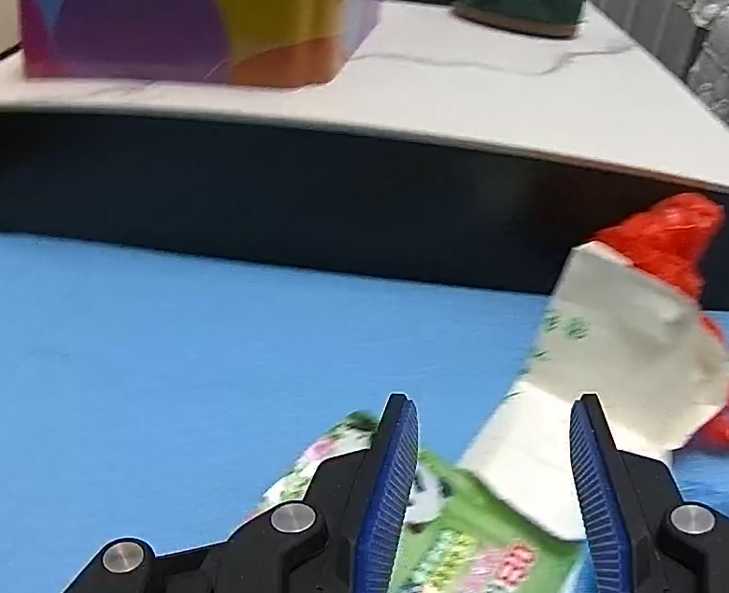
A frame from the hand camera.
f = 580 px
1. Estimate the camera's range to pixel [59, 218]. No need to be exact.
14 in.
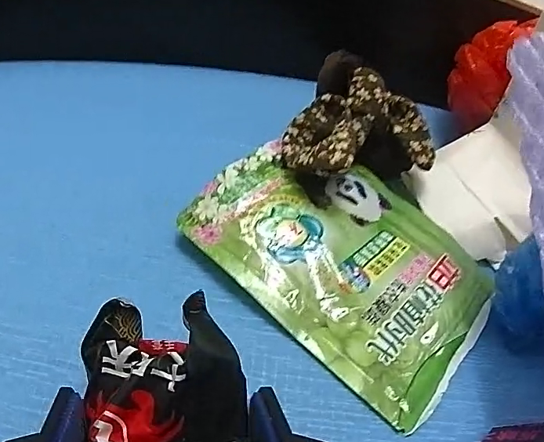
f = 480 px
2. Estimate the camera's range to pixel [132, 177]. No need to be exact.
9 in.
